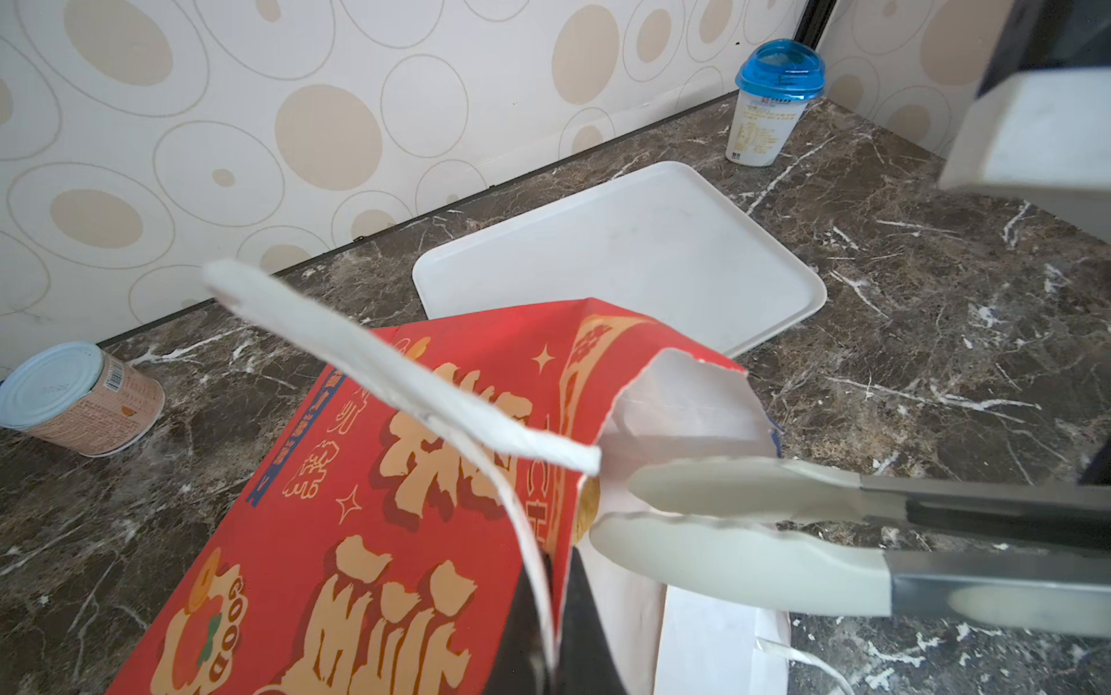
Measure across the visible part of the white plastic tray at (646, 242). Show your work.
Physical size ~ 37.2 cm
Opposite edges: (479, 231), (814, 273)
Size in pixels = sqrt((814 - 479)**2 + (273 - 231)**2) = 338 px
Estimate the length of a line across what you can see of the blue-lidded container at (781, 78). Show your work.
Physical size ~ 8.9 cm
Opposite edges: (736, 79), (796, 123)
Size in pixels = sqrt((796 - 736)**2 + (123 - 79)**2) = 74 px
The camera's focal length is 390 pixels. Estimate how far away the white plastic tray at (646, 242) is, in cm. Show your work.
Depth = focal length * physical size / size in pixels = 390 * 37.2 / 338 = 42.9 cm
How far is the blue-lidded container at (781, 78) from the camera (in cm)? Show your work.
Depth = focal length * physical size / size in pixels = 390 * 8.9 / 74 = 46.9 cm
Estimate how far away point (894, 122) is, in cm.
61.8
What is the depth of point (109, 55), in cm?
31.2
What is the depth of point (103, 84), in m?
0.320
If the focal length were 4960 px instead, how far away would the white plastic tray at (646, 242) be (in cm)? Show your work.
Depth = focal length * physical size / size in pixels = 4960 * 37.2 / 338 = 545.9 cm
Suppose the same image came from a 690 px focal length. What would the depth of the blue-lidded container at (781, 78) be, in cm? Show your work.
Depth = focal length * physical size / size in pixels = 690 * 8.9 / 74 = 83.0 cm
